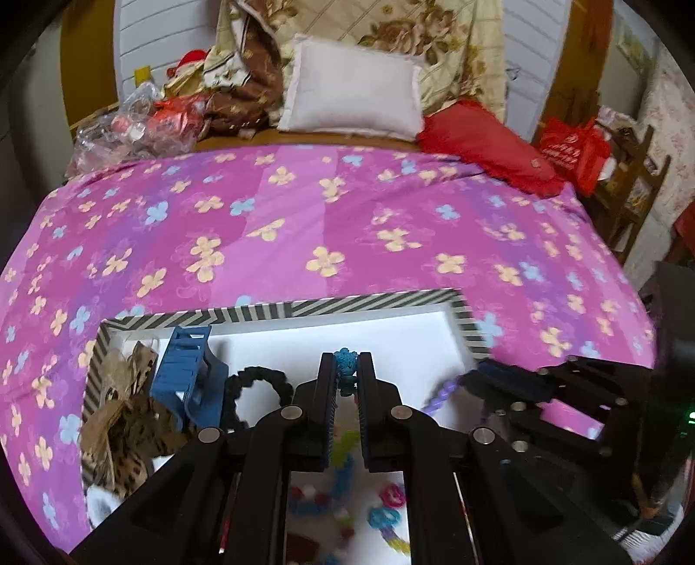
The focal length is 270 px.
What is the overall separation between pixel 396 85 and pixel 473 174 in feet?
1.28

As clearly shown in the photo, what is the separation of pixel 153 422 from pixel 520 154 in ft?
2.61

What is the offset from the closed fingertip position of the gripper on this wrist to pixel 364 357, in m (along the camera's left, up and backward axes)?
(-0.007, 0.006, 0.015)

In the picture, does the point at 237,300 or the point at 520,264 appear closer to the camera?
the point at 237,300

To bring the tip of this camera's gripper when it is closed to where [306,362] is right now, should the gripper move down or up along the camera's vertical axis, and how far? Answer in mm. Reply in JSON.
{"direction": "down", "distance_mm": 21}

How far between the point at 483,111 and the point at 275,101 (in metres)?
0.60

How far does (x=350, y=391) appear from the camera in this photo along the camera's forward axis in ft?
0.38

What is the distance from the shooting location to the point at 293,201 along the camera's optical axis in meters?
0.33

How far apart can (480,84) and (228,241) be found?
90.8 cm

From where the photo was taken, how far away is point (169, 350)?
0.473ft

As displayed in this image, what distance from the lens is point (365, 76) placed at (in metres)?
0.57

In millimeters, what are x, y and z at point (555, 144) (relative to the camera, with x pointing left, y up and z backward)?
(-907, 644, -763)

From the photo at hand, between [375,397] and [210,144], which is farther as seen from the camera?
[210,144]

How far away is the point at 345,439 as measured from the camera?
170 mm

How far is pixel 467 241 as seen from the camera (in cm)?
33.4

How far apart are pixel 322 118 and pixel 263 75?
22.4 cm

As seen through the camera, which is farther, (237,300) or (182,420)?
(237,300)

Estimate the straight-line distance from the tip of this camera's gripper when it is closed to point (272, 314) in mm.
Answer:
94

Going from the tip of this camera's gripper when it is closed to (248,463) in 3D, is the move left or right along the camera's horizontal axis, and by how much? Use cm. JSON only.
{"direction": "left", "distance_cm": 2.6}

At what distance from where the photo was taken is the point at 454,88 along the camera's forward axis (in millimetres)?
641

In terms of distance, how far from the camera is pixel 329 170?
39.5 centimetres

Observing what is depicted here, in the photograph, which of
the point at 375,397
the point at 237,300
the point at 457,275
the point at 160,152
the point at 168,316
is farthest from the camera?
the point at 160,152

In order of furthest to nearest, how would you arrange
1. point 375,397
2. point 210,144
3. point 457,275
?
point 210,144
point 457,275
point 375,397

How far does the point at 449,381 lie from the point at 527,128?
127.6 centimetres

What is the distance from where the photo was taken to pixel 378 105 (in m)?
0.59

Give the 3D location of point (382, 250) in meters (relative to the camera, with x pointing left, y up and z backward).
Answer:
(-0.039, 0.047, -0.300)

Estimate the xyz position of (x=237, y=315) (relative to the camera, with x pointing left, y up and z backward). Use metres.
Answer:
(0.086, -0.018, -0.196)
